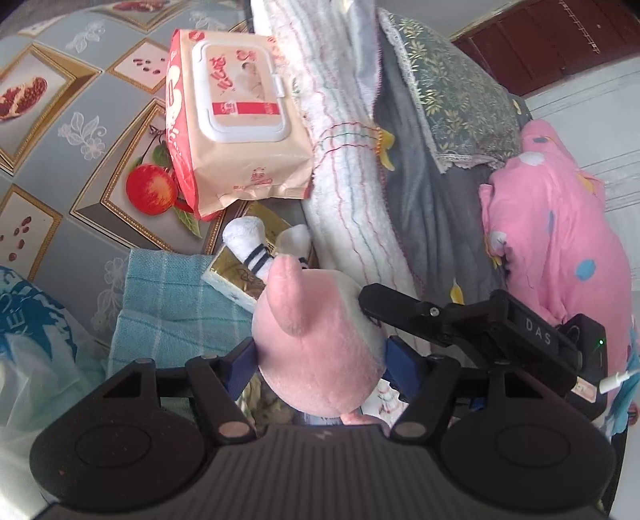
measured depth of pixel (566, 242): 438 mm.
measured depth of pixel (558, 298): 492 mm.
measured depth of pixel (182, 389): 85 mm.
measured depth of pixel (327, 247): 255 mm.
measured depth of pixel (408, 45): 338 mm.
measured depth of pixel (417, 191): 293 mm.
